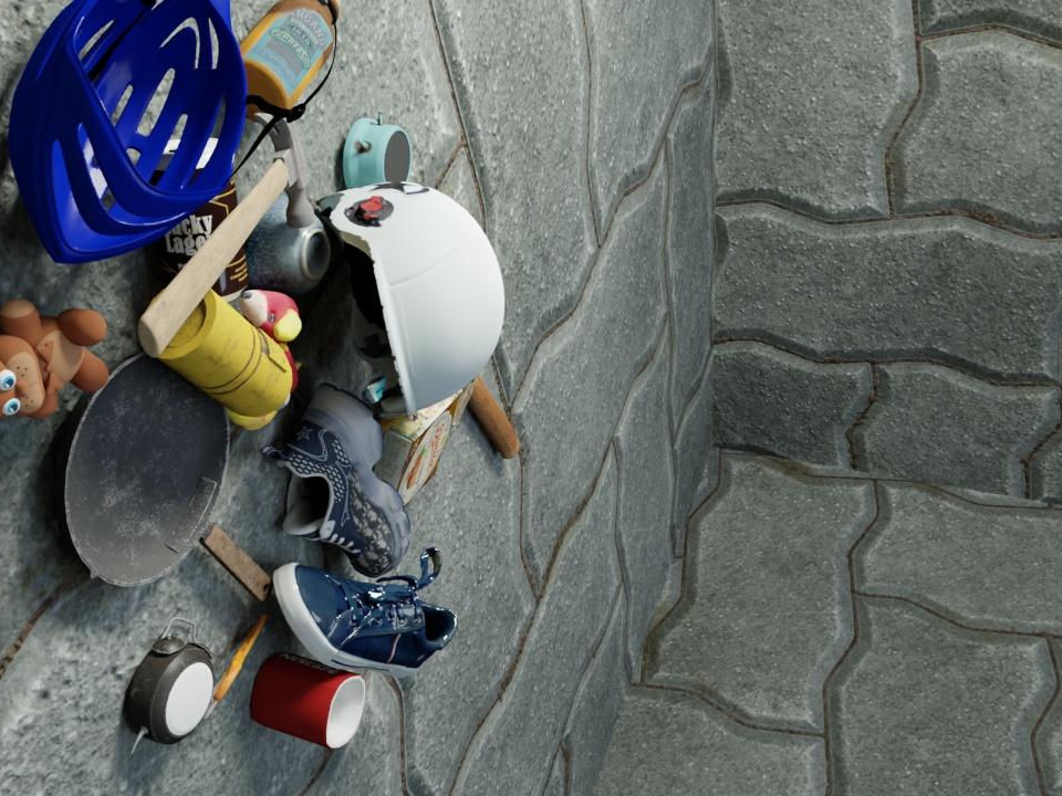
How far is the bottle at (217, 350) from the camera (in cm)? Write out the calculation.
Edges: (182, 324), (285, 404)
Real size parallel to the image plane ≈ 11.1 cm
Size in pixels = √((285 − 182)² + (404 − 324)²) = 130 px
Focal length ≈ 1020 px
Distance = focal length × real size / size in pixels = 1020 × 11.1 / 130 = 87.1 cm
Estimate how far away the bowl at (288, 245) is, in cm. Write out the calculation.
Edges: (285, 195), (286, 293)
Real size parallel to the image plane ≈ 9.7 cm
Size in pixels = √((286 − 285)² + (293 − 195)²) = 98 px
Distance = focal length × real size / size in pixels = 1020 × 9.7 / 98 = 101.0 cm
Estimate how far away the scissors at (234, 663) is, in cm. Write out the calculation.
Edges: (265, 613), (207, 715)
Real size parallel to the image plane ≈ 12.0 cm
Size in pixels = √((265 − 207)² + (715 − 613)²) = 117 px
Distance = focal length × real size / size in pixels = 1020 × 12.0 / 117 = 104.6 cm
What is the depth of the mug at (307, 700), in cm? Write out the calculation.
Edges: (253, 683), (361, 717)
Real size parallel to the image plane ≈ 12.6 cm
Size in pixels = √((361 − 253)² + (717 − 683)²) = 113 px
Distance = focal length × real size / size in pixels = 1020 × 12.6 / 113 = 113.7 cm
